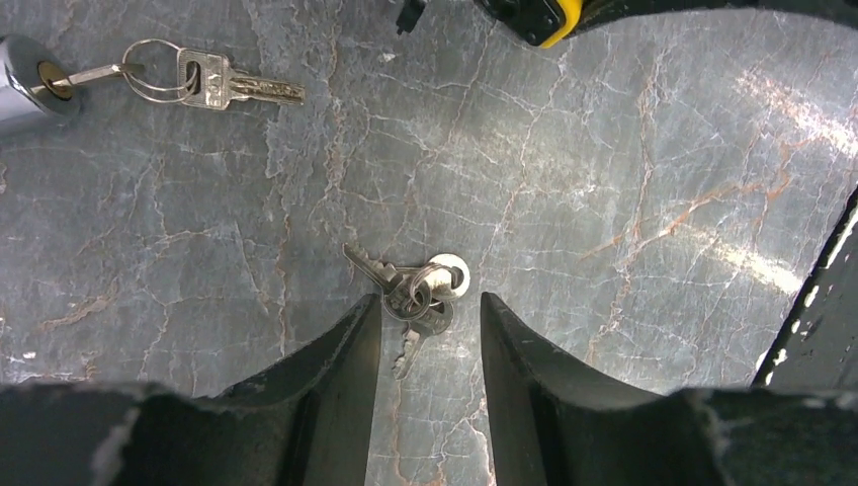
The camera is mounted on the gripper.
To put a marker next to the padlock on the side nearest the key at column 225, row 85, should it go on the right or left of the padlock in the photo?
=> Right
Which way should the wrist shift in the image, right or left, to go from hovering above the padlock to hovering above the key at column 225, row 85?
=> Right
